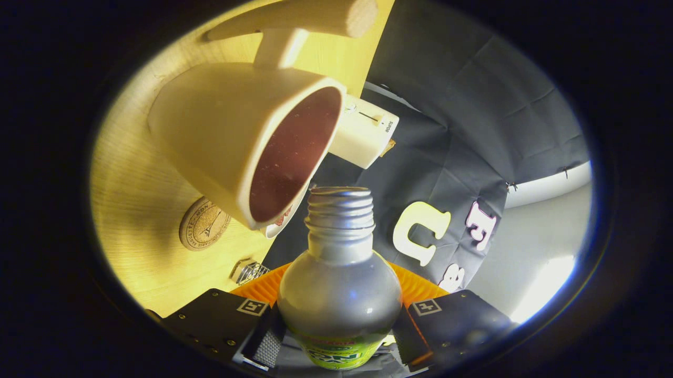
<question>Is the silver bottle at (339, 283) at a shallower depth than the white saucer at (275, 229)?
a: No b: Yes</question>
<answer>b: Yes</answer>
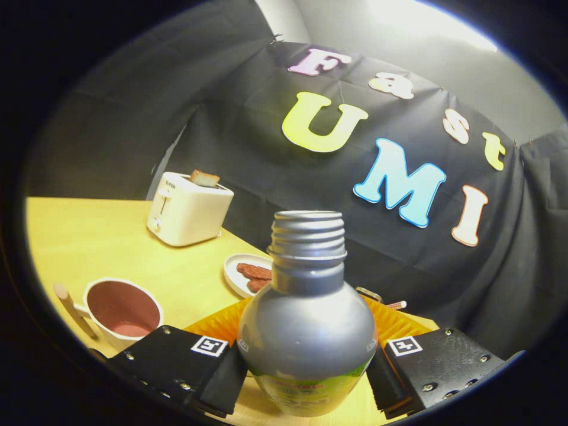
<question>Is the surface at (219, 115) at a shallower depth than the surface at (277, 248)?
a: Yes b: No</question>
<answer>b: No</answer>
